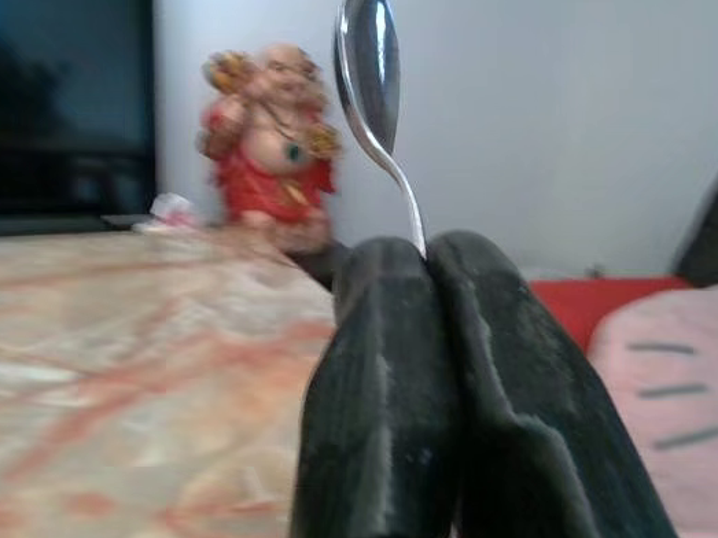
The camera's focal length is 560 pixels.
Q: i need the depth for the spoon at pixel 369,55
Measure in meters. Just the number.
A: 0.12
Q: Distance from camera: which is greater, pixel 3,472 or pixel 262,99?
A: pixel 262,99
Q: What's the distance to pixel 218,172 from the camera position (meters)? Just the number.
A: 1.27
Q: distance from camera to pixel 471,328 (meters)? Just the number.
A: 0.07
